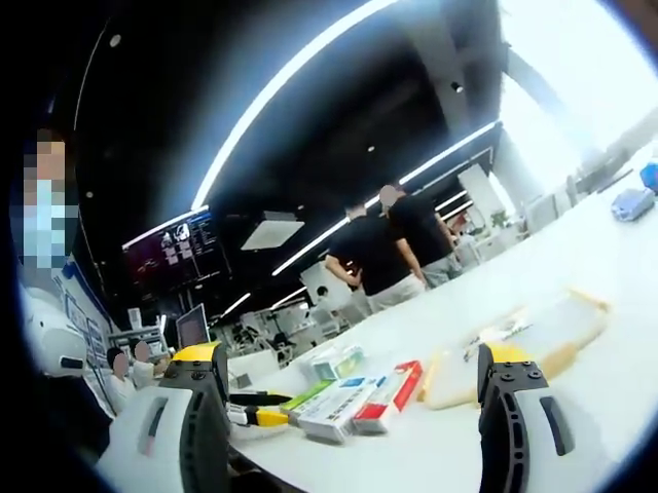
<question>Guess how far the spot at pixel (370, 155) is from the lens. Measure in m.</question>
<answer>3.220 m</answer>
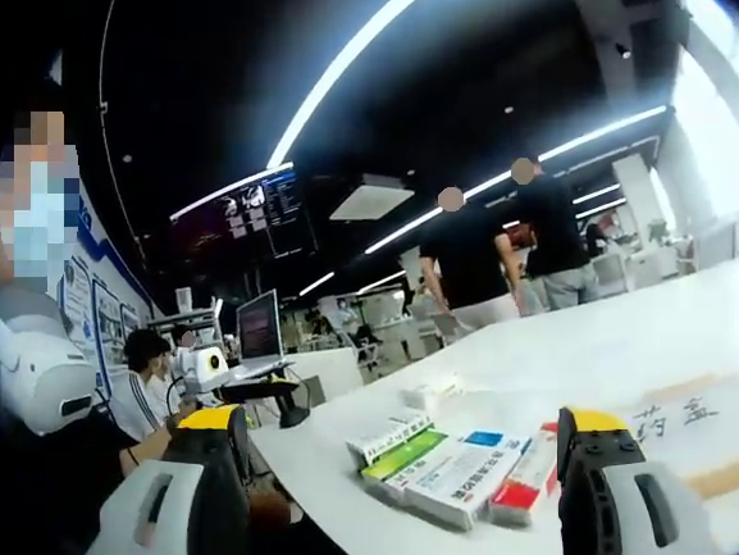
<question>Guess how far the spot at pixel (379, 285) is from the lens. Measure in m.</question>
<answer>5.186 m</answer>
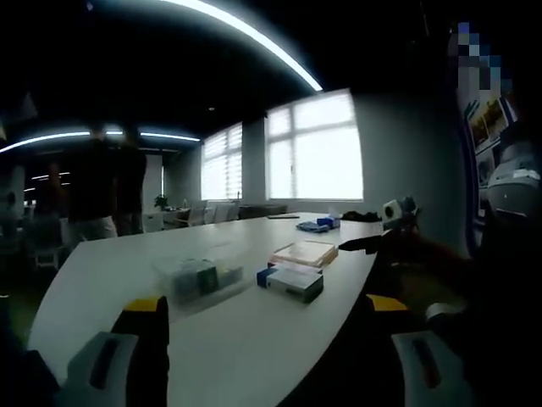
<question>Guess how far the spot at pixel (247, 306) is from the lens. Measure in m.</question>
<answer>0.302 m</answer>
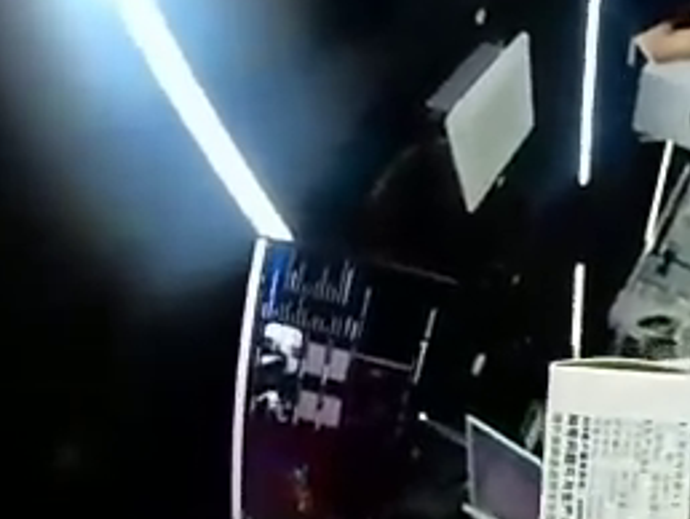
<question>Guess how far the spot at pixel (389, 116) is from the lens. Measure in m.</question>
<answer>3.151 m</answer>
